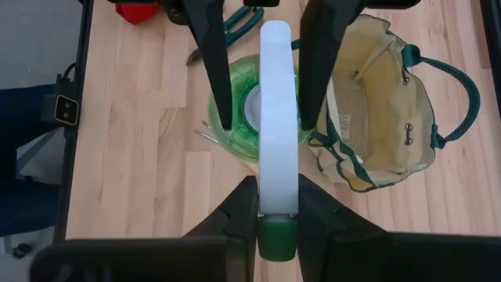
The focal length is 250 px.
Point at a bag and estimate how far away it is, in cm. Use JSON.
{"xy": [376, 138], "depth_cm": 38.6}
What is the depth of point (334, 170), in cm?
34.5
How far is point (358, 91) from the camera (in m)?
0.423
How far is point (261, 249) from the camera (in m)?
0.091
